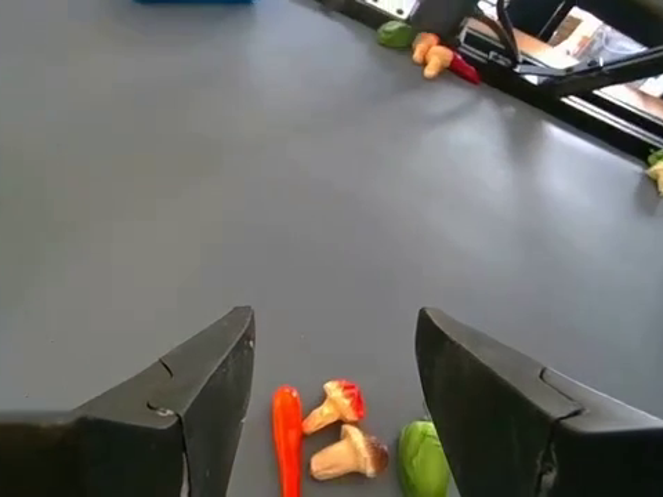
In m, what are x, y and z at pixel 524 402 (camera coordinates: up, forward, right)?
(-0.022, 0.066, 0.027)

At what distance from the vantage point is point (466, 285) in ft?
1.062

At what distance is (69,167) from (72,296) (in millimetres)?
92

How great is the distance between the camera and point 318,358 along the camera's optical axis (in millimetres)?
254

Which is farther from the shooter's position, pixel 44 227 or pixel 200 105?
pixel 200 105

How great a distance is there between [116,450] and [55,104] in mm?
329

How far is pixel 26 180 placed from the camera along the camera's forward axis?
254 millimetres

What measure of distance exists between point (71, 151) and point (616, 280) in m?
0.423

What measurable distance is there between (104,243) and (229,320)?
189mm

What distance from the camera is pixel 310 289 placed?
278 mm

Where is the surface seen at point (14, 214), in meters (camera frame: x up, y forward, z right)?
(0.019, 0.239, -0.181)

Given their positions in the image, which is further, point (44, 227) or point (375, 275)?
point (375, 275)

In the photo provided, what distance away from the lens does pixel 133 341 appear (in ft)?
0.732

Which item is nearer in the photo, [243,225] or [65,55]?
[243,225]

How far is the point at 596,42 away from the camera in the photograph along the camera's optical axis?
2.349 m

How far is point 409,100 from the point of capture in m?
0.437

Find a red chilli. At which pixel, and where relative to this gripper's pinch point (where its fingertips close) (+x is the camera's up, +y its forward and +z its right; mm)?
(287, 441), offset (-73, 103, -22)

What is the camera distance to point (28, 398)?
0.631 feet
